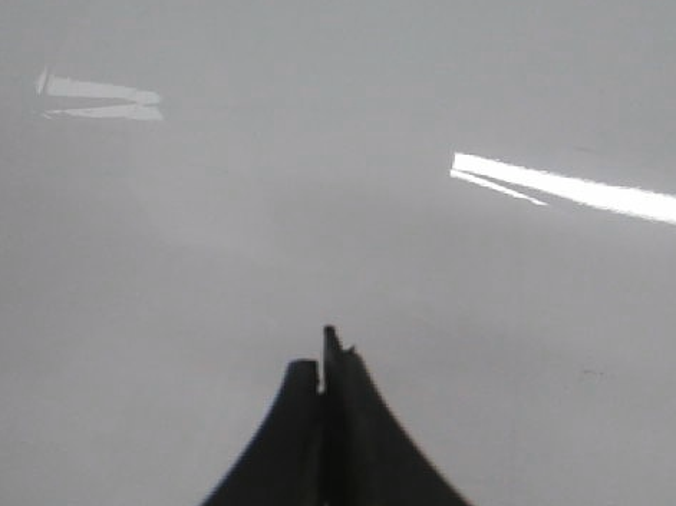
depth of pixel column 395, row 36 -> 34 cm
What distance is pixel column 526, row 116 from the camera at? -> 33 cm
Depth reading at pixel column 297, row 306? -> 36 cm
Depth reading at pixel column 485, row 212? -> 34 cm
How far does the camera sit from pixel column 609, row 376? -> 32 cm
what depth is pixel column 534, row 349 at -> 33 cm
